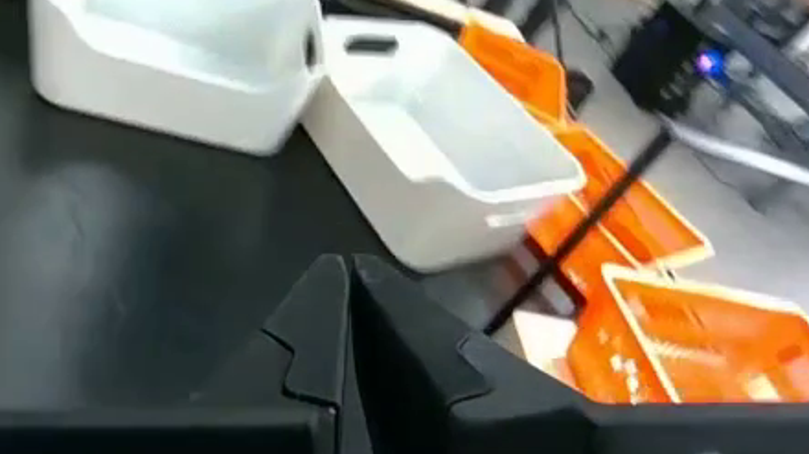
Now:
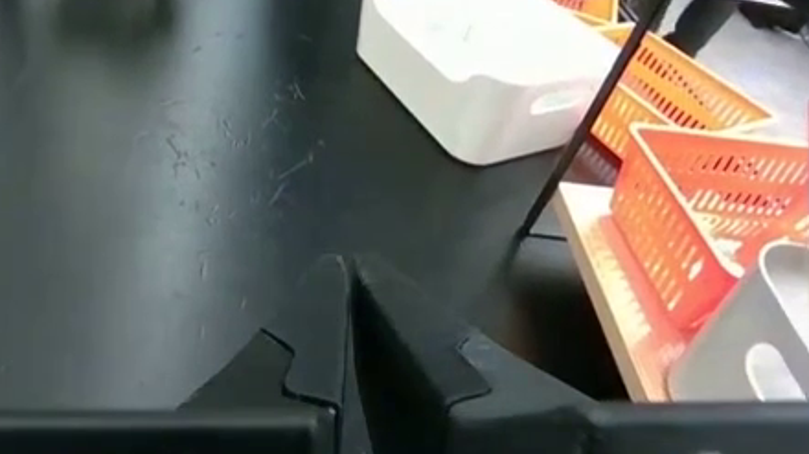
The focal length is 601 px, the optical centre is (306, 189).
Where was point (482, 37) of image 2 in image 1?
[433, 123]
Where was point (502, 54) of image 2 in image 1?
[454, 146]
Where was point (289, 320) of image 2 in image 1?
on the gripper
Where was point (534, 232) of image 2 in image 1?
hidden
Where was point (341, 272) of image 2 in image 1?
on the gripper
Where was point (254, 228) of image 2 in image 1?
[164, 338]
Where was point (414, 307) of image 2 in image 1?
on the gripper
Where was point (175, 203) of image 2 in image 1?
[67, 295]
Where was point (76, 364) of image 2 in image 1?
out of view
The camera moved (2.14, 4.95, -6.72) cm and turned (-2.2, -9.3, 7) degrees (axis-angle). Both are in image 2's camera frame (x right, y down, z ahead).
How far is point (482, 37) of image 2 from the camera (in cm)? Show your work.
Match in image 1: (433, 123)
Lens distortion: small
Without the rotation = (433, 123) rotated by (2.2, 9.3, -7) degrees = (529, 74)
Shift in x = 529 − 482 = 47 px
Pixels from centre = 529 − 306 = 223 px
Depth = (focal length × move right − pixels from centre × move ahead) / shift = (601 × 2.14 − 223 × (-6.72)) / 47 = (1286.14 − (-1498.56)) / 47 = 2784.7 / 47 = 59.2 cm
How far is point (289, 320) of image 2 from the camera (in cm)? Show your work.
Match in image 1: it moves with the camera, so can't triangulate
Depth ≈ 7.9 cm
